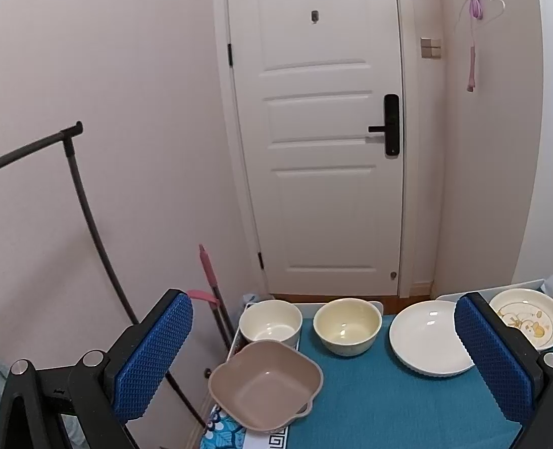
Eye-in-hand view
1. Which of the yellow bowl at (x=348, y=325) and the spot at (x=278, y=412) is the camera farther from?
The yellow bowl at (x=348, y=325).
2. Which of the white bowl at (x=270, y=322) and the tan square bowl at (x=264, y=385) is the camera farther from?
The white bowl.
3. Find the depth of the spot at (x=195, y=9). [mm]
939 millimetres.
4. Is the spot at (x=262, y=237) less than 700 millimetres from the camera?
Nope.
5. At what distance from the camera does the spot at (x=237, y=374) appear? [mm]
461 millimetres.
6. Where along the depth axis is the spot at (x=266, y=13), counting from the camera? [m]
Looks like 1.029 metres.
